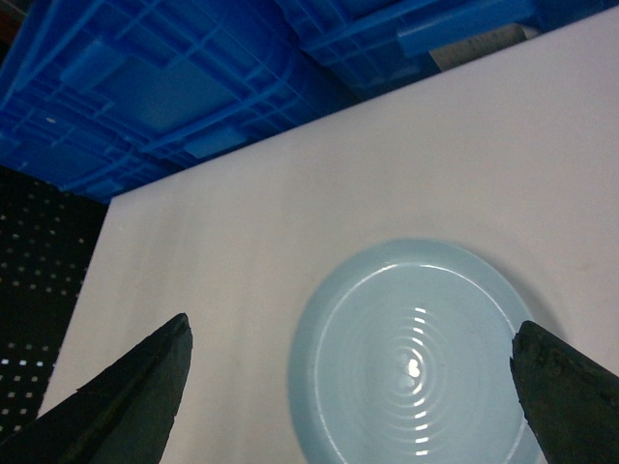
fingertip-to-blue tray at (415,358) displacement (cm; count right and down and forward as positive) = [6, 13, 11]
